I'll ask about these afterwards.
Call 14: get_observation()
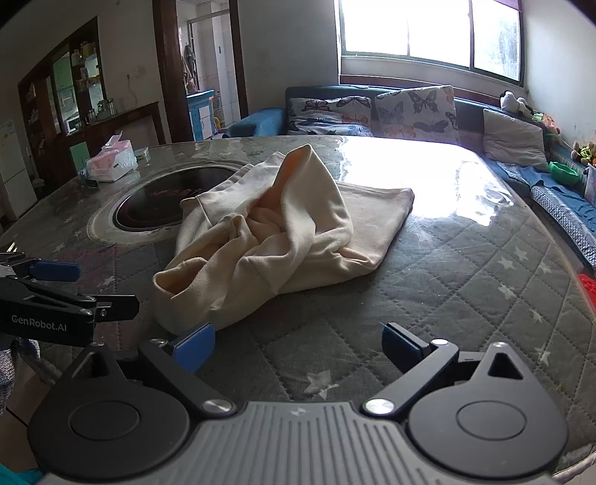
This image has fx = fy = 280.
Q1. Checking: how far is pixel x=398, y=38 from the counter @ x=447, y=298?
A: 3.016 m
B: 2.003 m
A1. A

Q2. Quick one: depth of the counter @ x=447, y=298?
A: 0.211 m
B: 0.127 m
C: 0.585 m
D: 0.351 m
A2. A

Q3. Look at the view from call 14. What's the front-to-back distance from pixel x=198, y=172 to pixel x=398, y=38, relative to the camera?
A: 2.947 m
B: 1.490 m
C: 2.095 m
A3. B

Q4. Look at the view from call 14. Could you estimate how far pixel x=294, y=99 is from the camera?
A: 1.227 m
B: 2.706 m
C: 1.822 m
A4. C

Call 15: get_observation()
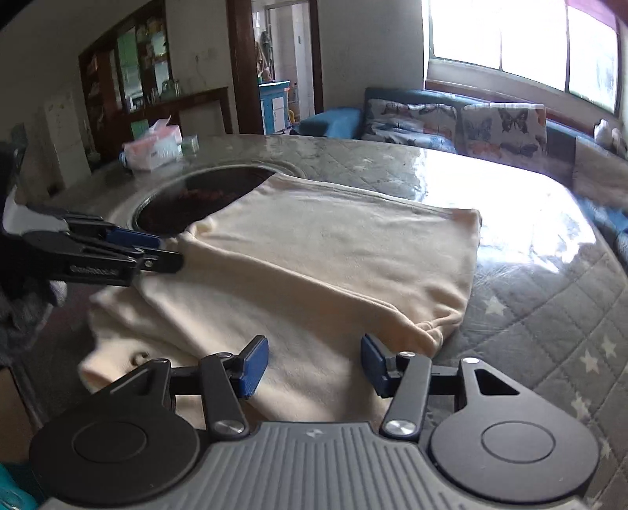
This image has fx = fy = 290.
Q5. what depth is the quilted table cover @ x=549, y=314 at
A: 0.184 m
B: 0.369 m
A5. A

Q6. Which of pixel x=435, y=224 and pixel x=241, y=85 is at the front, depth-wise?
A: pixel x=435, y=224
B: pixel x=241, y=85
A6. A

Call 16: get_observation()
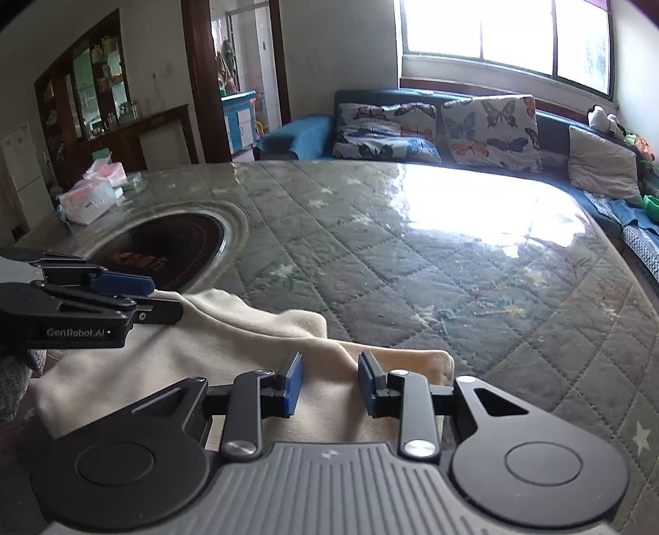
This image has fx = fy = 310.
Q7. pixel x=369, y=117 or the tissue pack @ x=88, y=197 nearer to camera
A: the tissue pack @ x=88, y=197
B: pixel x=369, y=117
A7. A

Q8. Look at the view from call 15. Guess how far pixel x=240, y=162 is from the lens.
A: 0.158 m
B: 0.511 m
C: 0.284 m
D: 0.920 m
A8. B

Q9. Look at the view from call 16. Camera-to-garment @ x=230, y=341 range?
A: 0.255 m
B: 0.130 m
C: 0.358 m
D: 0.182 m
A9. D

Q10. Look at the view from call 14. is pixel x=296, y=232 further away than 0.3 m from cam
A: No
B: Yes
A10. A

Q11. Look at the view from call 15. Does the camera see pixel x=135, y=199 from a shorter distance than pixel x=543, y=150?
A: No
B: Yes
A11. B

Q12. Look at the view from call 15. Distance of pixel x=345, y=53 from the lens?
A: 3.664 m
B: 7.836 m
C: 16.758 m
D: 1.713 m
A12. D

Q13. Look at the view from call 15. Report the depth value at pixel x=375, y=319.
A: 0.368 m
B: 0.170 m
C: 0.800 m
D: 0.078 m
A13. B

